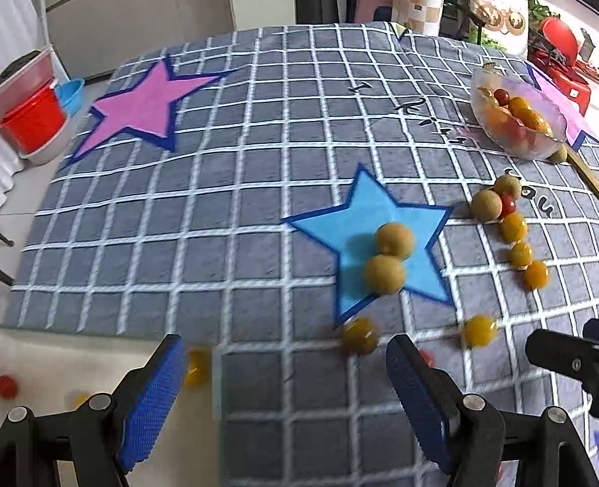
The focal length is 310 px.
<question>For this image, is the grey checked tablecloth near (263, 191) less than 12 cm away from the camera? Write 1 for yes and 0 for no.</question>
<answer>0</answer>
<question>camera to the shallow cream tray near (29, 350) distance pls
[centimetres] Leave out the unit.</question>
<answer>17.2</answer>
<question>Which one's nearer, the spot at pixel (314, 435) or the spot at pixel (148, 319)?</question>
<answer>spot at pixel (314, 435)</answer>
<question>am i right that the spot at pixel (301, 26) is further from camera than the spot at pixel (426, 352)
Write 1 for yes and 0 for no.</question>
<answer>1</answer>
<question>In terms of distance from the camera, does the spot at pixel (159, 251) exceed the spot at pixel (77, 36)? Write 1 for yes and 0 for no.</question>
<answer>0</answer>
